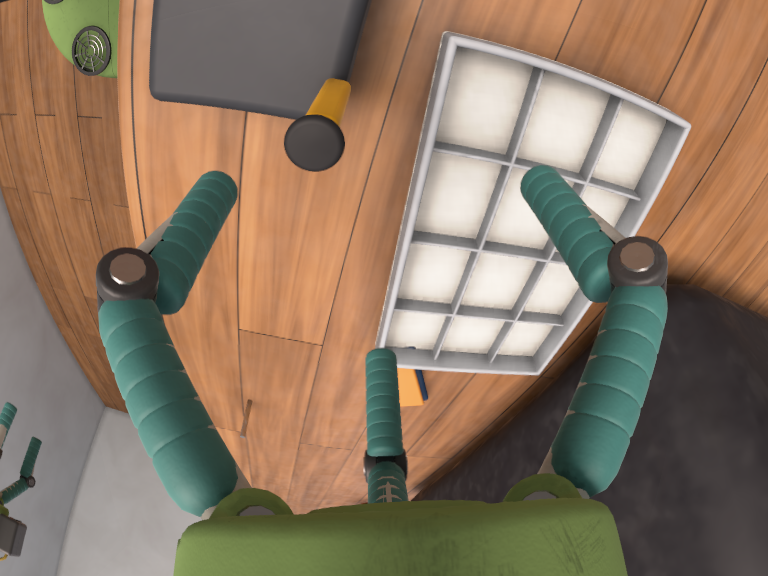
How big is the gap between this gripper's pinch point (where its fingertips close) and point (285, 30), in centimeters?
17.6

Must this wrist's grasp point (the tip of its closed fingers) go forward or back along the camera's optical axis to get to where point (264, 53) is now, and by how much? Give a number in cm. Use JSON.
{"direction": "forward", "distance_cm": 7.7}

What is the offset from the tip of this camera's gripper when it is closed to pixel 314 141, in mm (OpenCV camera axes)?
(-29, -53, 28)

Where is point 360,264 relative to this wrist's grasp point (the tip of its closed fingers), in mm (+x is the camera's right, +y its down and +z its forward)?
(-27, -16, 324)

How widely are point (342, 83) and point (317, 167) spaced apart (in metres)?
0.090

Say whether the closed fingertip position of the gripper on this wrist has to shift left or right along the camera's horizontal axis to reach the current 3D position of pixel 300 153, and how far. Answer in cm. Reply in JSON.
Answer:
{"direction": "left", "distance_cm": 3.6}

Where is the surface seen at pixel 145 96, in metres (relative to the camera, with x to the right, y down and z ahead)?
(-0.238, -0.191, 0.294)

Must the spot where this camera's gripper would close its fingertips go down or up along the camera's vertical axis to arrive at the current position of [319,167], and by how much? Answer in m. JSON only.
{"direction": "up", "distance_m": 0.043}

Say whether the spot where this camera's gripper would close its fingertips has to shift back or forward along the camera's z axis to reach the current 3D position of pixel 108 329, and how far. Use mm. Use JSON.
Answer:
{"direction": "back", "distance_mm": 71}

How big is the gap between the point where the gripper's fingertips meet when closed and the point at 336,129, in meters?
0.066

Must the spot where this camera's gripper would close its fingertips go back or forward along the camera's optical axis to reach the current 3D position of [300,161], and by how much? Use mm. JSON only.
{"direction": "forward", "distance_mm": 35}

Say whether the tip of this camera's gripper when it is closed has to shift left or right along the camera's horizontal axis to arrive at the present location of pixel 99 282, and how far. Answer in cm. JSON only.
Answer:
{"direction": "left", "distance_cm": 5.4}

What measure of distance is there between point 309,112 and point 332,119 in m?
0.012

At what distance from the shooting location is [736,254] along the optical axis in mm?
428

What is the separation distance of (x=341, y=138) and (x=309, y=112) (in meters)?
0.027

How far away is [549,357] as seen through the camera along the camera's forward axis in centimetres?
52.0

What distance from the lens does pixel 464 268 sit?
17.52 inches

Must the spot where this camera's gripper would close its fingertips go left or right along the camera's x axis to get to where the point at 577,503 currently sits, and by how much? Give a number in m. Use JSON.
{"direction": "right", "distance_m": 0.026}

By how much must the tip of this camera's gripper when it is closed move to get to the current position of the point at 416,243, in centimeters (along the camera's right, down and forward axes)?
(3.5, -3.5, 26.4)

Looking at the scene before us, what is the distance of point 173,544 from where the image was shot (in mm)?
1985
